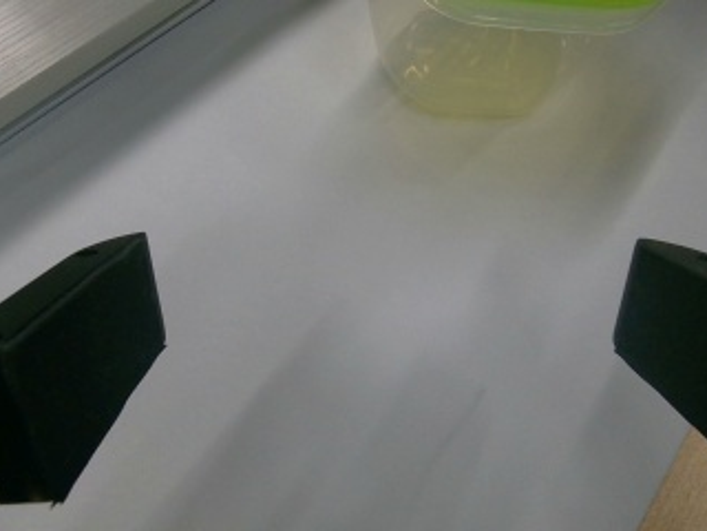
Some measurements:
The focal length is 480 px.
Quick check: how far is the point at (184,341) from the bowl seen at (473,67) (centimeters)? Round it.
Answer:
15
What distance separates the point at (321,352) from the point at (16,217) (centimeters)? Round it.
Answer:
12
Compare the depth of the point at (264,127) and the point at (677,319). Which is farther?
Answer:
point at (264,127)
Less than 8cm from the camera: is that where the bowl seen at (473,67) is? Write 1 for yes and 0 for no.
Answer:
0
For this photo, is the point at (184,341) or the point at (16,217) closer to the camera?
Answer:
point at (184,341)
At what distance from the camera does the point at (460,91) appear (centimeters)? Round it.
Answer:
18
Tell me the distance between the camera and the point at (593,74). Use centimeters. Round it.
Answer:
18
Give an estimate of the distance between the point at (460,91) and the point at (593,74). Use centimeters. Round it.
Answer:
5
